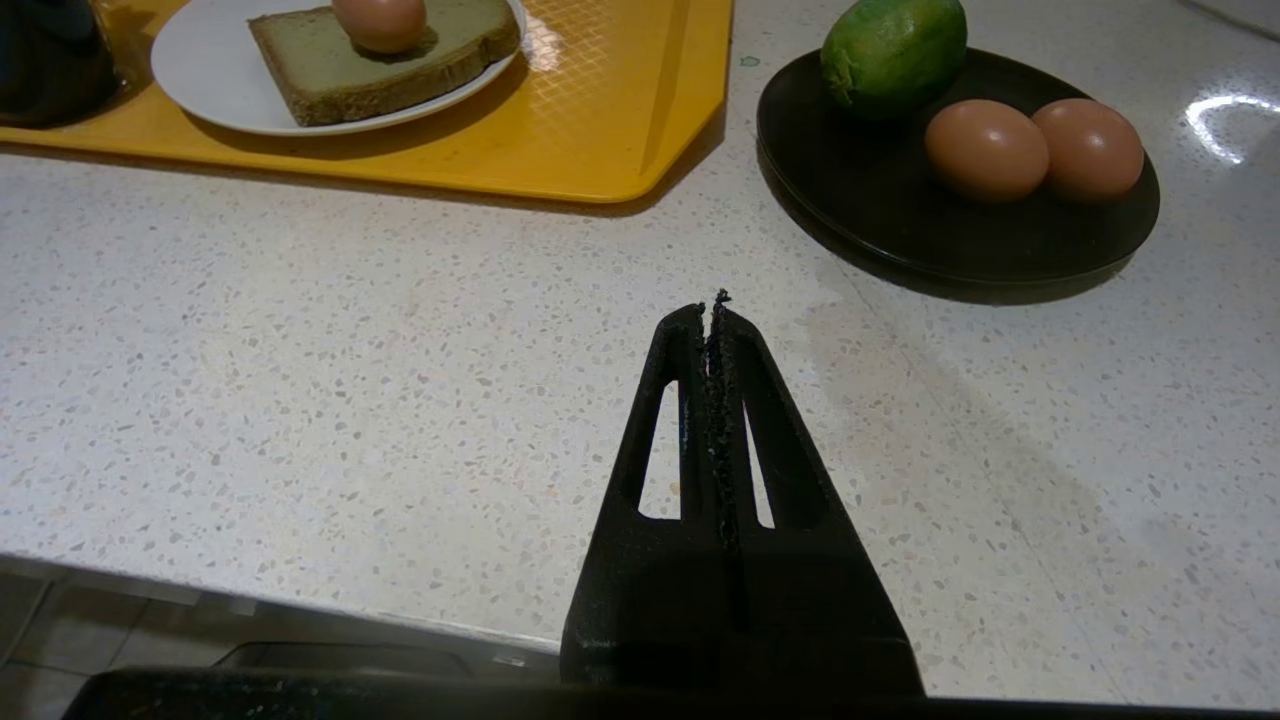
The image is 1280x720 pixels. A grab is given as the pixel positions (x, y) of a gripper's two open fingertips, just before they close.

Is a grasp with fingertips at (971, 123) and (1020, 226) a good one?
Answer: Yes

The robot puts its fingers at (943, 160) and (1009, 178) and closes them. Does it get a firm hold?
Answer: No

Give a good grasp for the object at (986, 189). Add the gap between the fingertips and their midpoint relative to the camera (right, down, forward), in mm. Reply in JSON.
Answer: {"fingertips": [[894, 144], [1062, 194]], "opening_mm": 80, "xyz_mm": [160, -94, 307]}

